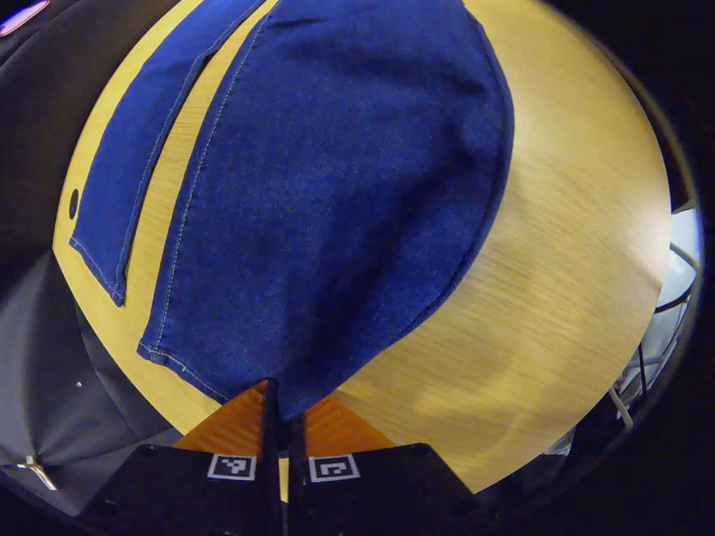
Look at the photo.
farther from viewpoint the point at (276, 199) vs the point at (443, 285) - The point at (276, 199).
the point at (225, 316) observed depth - 12.8 centimetres.
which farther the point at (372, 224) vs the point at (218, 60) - The point at (218, 60).
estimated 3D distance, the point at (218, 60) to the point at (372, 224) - 20.6 centimetres.
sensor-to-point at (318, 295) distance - 11.4 centimetres.
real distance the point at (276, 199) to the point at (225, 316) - 7.3 centimetres.
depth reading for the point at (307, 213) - 11.4 centimetres.
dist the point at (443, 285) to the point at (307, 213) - 6.4 centimetres.
